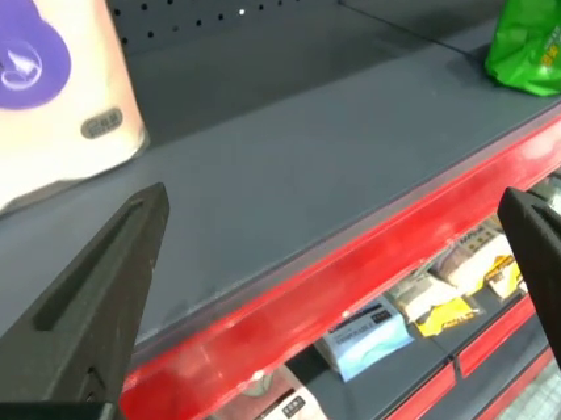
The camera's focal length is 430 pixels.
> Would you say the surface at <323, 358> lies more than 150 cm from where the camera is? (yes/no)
no
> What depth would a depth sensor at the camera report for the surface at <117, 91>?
27.3 cm
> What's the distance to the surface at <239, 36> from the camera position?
46.3 cm
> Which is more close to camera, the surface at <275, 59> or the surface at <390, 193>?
the surface at <390, 193>
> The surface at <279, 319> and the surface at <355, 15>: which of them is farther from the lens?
the surface at <355, 15>
